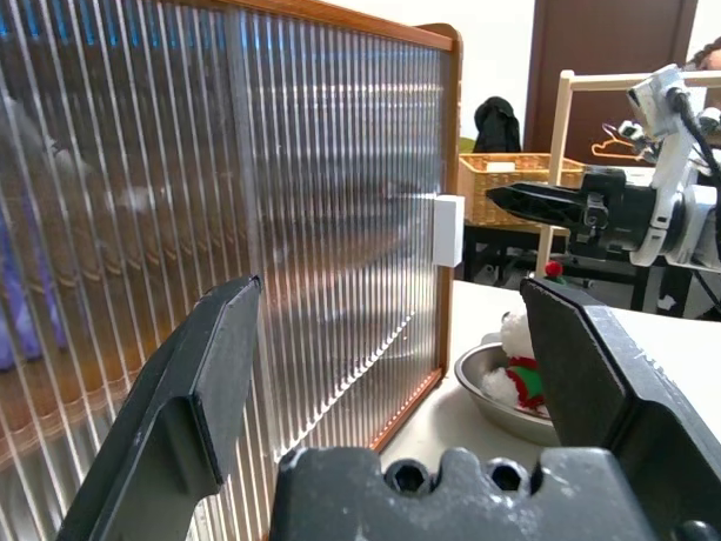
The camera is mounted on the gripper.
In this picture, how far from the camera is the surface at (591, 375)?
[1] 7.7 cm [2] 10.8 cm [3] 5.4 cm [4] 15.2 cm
[1] 7.7 cm
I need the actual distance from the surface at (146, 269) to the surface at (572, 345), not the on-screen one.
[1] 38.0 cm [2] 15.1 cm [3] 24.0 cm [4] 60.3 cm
[2] 15.1 cm
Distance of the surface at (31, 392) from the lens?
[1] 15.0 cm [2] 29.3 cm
[1] 15.0 cm
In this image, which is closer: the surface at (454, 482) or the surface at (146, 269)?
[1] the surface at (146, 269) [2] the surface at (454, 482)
[2] the surface at (454, 482)
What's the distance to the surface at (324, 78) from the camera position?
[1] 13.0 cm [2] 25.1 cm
[2] 25.1 cm
